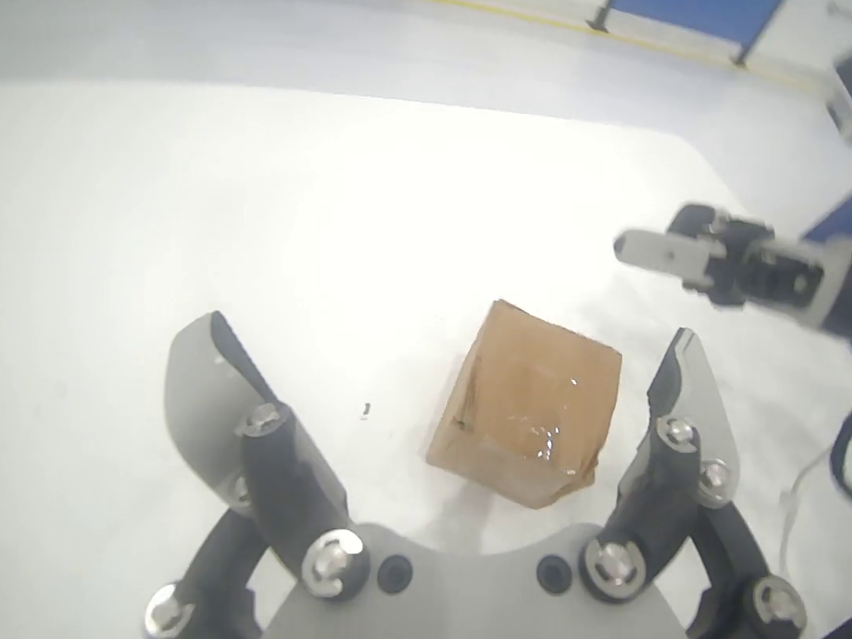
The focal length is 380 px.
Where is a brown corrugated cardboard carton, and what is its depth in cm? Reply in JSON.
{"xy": [529, 408], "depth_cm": 18.1}
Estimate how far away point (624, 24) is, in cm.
268.9
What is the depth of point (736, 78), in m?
2.908
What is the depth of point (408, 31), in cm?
203.8
